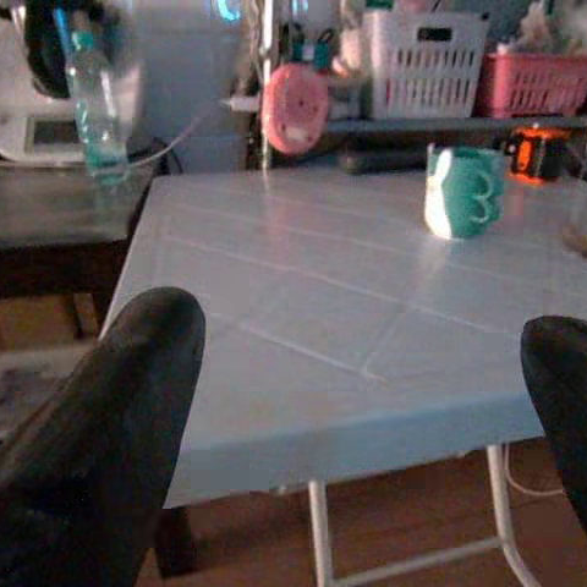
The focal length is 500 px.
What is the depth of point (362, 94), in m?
0.954
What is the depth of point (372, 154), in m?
0.872
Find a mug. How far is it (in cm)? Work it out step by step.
Pixel: (465, 188)
Opposite edges: (427, 190), (500, 195)
Size in pixels = sqrt((500 - 427)**2 + (195 - 190)**2) = 73 px
True size ~ 7.7 cm
Depth = focal length * true size / size in pixels = 500 * 7.7 / 73 = 52.7 cm
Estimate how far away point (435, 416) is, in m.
0.289
